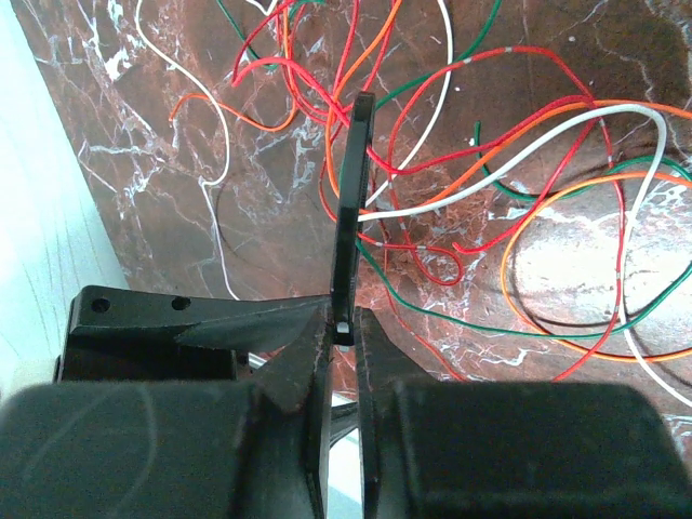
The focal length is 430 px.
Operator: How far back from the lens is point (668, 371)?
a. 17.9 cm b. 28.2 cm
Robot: a.
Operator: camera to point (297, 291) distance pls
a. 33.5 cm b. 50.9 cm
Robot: a.
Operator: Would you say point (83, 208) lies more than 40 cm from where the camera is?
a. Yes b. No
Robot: a.
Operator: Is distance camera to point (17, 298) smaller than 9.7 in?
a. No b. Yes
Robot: a.
